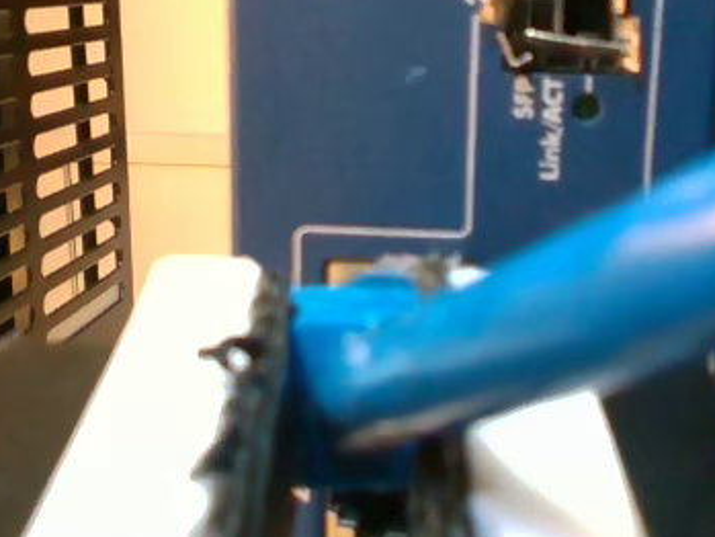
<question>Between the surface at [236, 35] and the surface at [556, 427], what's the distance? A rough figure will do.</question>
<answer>around 2 in</answer>
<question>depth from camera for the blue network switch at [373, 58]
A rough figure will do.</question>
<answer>around 4 in</answer>
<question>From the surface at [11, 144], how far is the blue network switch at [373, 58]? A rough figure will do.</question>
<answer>around 13 in</answer>
